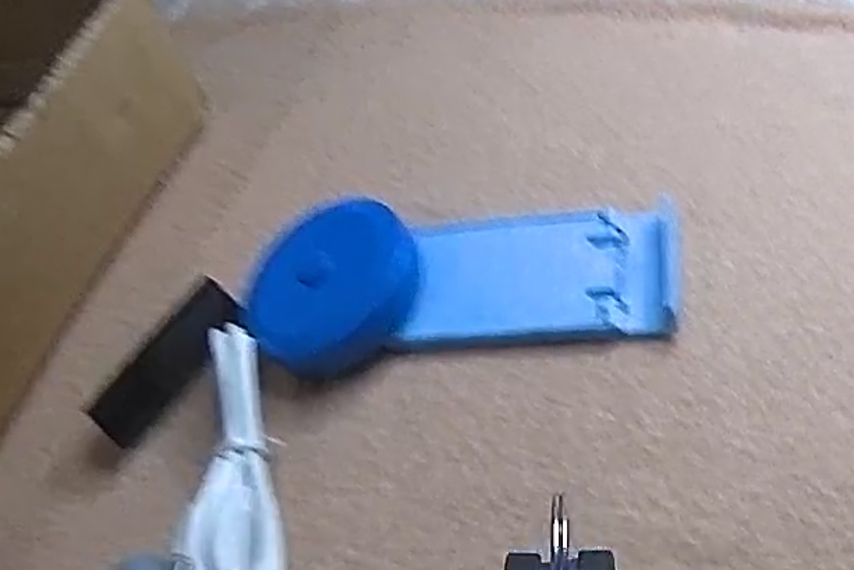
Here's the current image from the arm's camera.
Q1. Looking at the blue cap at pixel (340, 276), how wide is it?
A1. 4.8 centimetres

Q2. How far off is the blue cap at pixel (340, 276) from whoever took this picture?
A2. 21.3 centimetres

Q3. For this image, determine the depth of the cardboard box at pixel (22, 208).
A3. 21.2 centimetres

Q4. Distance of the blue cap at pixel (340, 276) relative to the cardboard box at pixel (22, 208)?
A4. 10.2 centimetres

